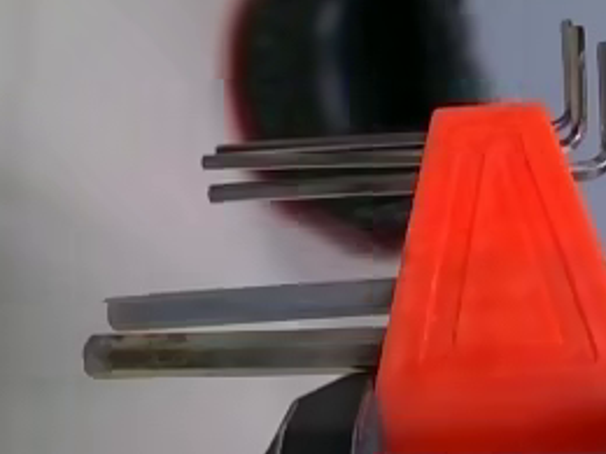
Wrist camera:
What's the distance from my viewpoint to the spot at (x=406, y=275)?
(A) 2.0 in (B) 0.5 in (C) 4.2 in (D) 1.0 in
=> C
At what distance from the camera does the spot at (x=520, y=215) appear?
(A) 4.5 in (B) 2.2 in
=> A
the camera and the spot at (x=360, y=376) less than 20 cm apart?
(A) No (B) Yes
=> B
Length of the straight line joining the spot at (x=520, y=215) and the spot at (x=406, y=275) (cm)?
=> 1.8 cm.
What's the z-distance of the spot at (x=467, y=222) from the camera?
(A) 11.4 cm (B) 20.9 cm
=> A
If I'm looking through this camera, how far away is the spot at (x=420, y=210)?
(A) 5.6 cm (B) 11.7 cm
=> B
